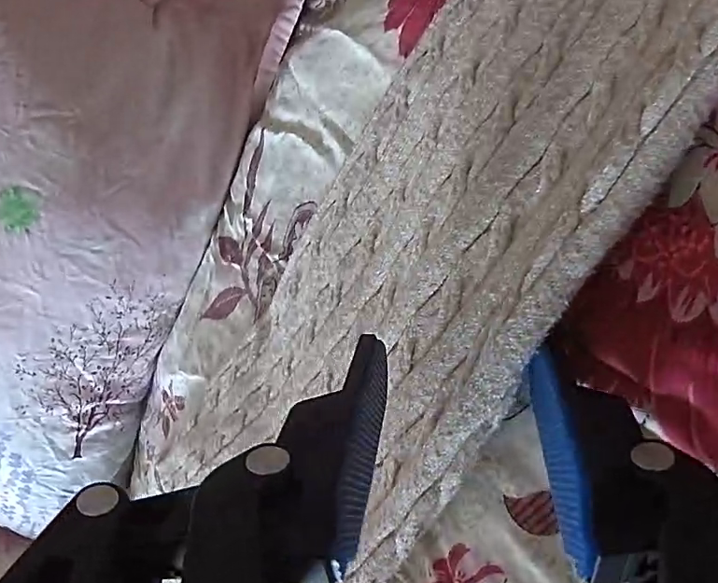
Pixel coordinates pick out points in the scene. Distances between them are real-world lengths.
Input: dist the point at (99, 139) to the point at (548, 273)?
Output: 22.3 cm
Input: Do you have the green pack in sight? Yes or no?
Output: no
